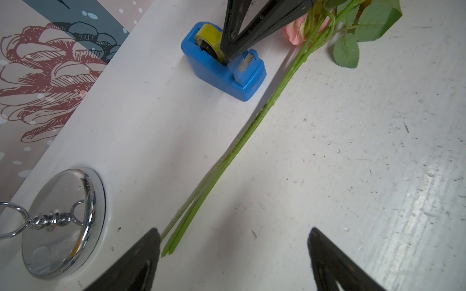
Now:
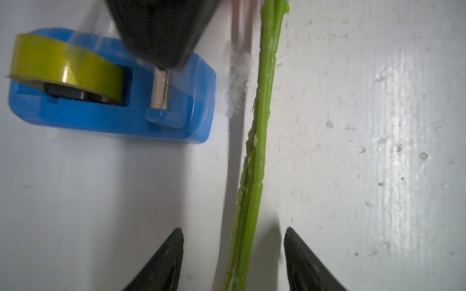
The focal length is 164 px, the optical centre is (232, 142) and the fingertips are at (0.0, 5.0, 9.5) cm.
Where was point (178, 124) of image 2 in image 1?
[241, 83]
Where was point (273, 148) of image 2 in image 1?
[275, 118]
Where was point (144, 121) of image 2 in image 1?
[230, 74]
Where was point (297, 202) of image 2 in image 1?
[273, 145]
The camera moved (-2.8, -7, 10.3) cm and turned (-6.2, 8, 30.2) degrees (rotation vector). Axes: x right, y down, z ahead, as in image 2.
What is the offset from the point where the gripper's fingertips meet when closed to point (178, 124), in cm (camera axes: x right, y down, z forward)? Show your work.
In image 1: (241, 83)
Lens distortion: small, but non-square pixels can throw off triangulation
Depth by eye ≈ 8.9 cm
Right of the camera = (x - centre x) · depth / focal length = (178 - 232) · 8.9 / 164 = -2.9 cm
Down from the camera = (y - centre y) · depth / focal length = (124 - 142) · 8.9 / 164 = -1.0 cm
Offset = (right, down, depth) - fingertips = (-2.9, -1.0, 8.9) - (0.0, 5.0, 9.5) = (-2.9, -6.0, -0.6) cm
Would closing now pinch that exact spot? no
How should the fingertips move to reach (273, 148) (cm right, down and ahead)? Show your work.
In image 1: (275, 118)
Lens distortion: small
Corrected for the turn = (275, 118) rotated by (6.2, -8, -30.2) degrees = (231, 88)
Disparity in y = 88 - 148 = -60 px
Pixels from centre = 88 - 142 = -54 px
Depth = (focal length · move down - pixels from centre · move ahead) / disparity = (164 · (-7) - (-54) · 10.3) / (-60) = (-1148 - (-556.2)) / (-60) = -591.8 / (-60) = 9.9 cm
Right of the camera = (x - centre x) · depth / focal length = (273 - 232) · 9.9 / 164 = 2.5 cm
Down from the camera = (y - centre y) · depth / focal length = (148 - 142) · 9.9 / 164 = 0.4 cm
Offset = (right, down, depth) - fingertips = (2.5, 0.4, 9.9) - (0.0, 5.0, 9.5) = (2.5, -4.6, 0.4) cm
Would closing now pinch that exact spot? no
